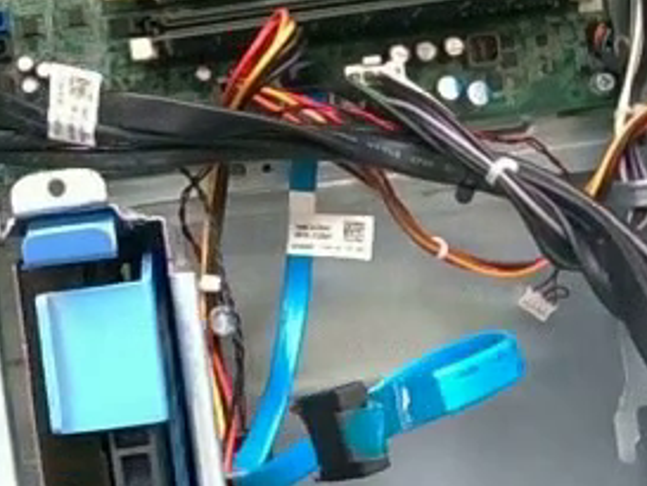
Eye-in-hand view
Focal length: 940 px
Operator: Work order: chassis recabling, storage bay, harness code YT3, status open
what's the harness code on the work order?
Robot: YT3
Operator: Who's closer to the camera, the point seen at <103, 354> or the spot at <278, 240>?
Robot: The point seen at <103, 354>
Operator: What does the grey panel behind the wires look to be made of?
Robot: It looks like bare sheet metal.
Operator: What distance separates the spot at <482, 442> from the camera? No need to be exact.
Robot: 0.34 meters
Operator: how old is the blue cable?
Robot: Can't tell from the photo.
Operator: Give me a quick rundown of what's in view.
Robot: It looks like the inside of a computer chassis, with a green circuit board along the top and bundles of black and multicolored wires running across. A flat bright blue cable with a white label runs down the middle and loops to the right through a black clip or connector. At the lower left there's a bracket or caddy with blue parts, and bare grey metal shows behind it all.
